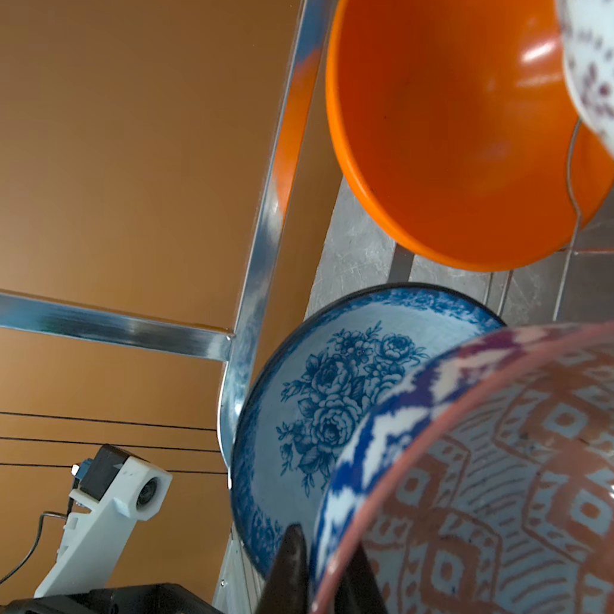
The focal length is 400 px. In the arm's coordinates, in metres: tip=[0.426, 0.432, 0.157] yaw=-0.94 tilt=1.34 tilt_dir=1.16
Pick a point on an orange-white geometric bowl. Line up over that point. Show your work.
Orange-white geometric bowl: pixel (567, 494)
Where the gripper would land: (531, 546)
Offset right in the image ≈ 0.013 m
Offset up in the image ≈ 0.013 m
Image right, in the arm's axes = (cos(yaw), sin(yaw)) = (cos(-0.94), sin(-0.94)) = (0.590, -0.808)
Image up, in the arm's axes = (-sin(yaw), cos(yaw)) = (0.808, 0.590)
Move = offset right · image right + offset up · image up = 0.013 · (0.590, -0.808) + 0.013 · (0.808, 0.590) = (0.018, -0.003) m
Goal = tip + move = (0.426, 0.432) + (0.018, -0.003) = (0.444, 0.429) m
Distance to move = √(0.018² + (-0.003)²) = 0.018 m
Lined up already (within 0.02 m)? 0.018 < 0.02, so yes
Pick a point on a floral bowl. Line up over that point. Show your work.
Floral bowl: pixel (331, 388)
Where the gripper would land: (531, 546)
Offset right in the image ≈ -0.055 m
Offset up in the image ≈ 0.060 m
Image right, in the arm's axes = (cos(yaw), sin(yaw)) = (cos(-0.94), sin(-0.94)) = (0.590, -0.808)
Image up, in the arm's axes = (-sin(yaw), cos(yaw)) = (0.808, 0.590)
Move = offset right · image right + offset up · image up = -0.055 · (0.590, -0.808) + 0.060 · (0.808, 0.590) = (0.016, 0.080) m
Goal = tip + move = (0.426, 0.432) + (0.016, 0.080) = (0.442, 0.512) m
Distance to move = √(0.016² + 0.080²) = 0.082 m
Lined up already (within 0.02 m)? 0.082 ≥ 0.02, so no
